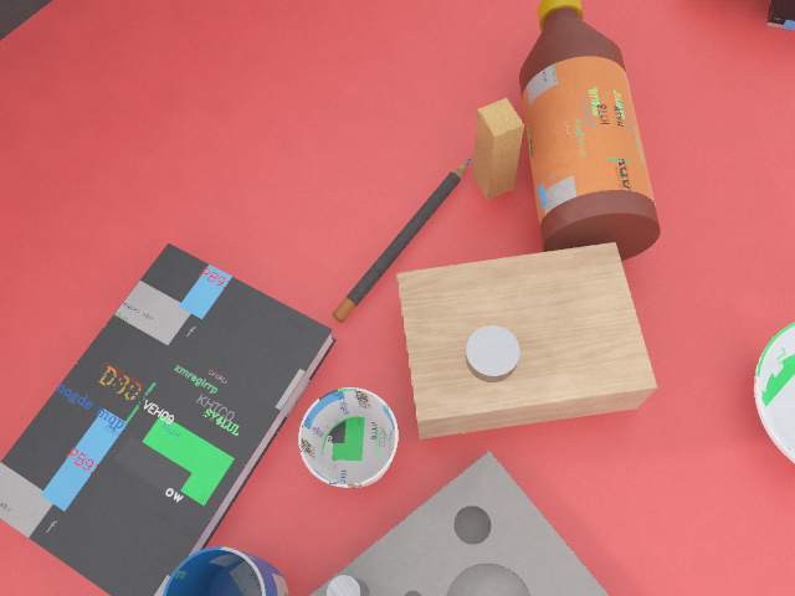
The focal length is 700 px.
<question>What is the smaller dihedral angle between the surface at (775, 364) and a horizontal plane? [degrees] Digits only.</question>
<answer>49</answer>
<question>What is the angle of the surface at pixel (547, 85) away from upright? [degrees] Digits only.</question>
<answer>48</answer>
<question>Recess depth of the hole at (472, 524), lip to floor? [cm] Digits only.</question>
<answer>1.4</answer>
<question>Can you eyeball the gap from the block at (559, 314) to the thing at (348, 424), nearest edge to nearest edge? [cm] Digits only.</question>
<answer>1.1</answer>
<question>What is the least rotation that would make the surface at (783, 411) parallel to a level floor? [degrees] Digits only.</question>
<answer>0</answer>
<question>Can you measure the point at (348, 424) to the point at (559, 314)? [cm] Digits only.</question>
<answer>13.9</answer>
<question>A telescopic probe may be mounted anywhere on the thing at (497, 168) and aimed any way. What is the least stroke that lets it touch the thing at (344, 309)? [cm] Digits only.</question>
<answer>0.5</answer>
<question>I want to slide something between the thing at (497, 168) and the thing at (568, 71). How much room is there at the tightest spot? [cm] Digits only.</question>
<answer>0.8</answer>
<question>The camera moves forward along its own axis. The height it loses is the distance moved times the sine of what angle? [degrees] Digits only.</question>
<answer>66</answer>
